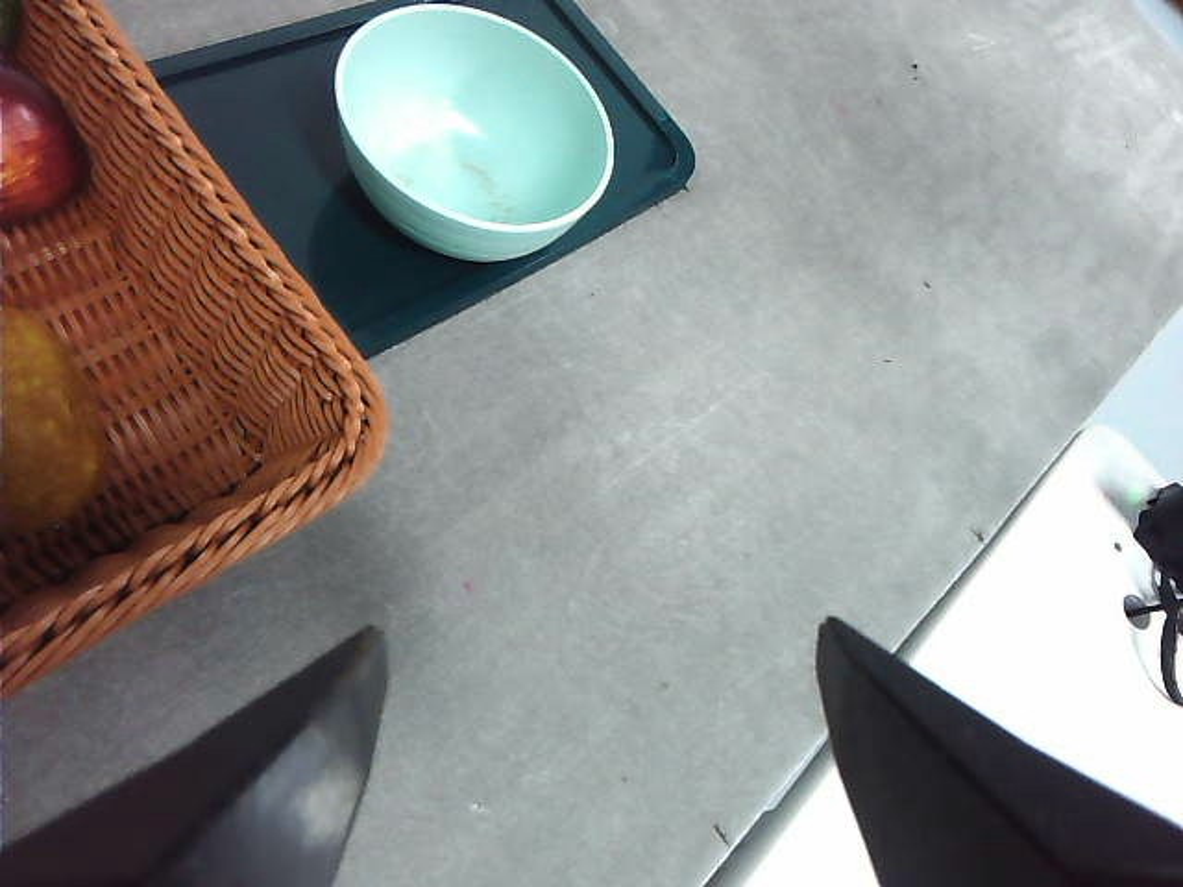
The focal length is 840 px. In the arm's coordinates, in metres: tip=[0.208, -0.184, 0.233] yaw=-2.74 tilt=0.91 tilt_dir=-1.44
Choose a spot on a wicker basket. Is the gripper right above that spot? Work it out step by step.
Wicker basket: at (165, 368)
Going straight down, the gripper lands at: (417, 805)
Error right in the picture ≈ -0.111 m
Error up in the picture ≈ 0.147 m
Picture right, in the arm's axes = (cos(yaw), sin(yaw)) = (cos(-2.74), sin(-2.74)) = (-0.920, -0.391)
Picture up, in the arm's axes = (-sin(yaw), cos(yaw)) = (0.391, -0.920)
Move = error right × picture right + error up × picture up = -0.111 × (-0.920, -0.391) + 0.147 × (0.391, -0.920) = (0.160, -0.092) m
Target = tip + move = (0.208, -0.184) + (0.160, -0.092) = (0.368, -0.276) m
Distance to move = √(0.160² + (-0.092)²) = 0.185 m
Lined up (within 0.02 m)? 0.185 ≥ 0.02, so no
